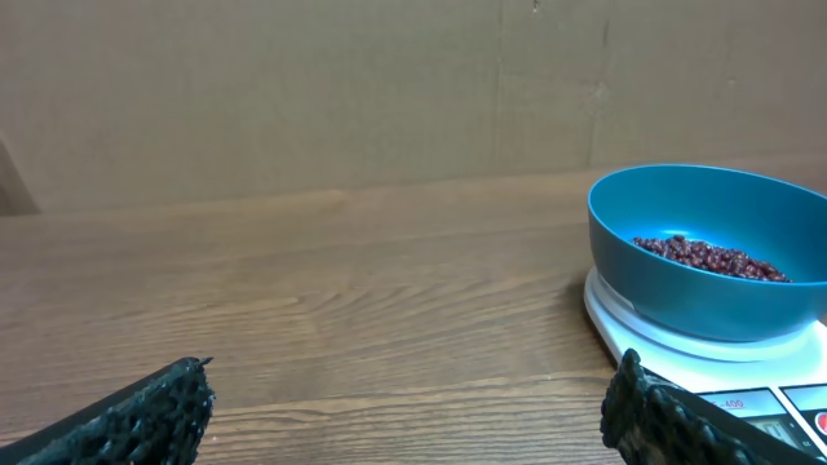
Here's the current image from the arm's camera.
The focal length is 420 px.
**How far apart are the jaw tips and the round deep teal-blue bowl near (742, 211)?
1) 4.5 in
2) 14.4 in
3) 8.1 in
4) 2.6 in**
2

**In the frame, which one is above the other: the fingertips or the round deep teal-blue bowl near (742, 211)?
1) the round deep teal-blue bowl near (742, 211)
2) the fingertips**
1

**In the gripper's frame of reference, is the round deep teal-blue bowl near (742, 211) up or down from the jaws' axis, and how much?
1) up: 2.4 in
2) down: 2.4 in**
2

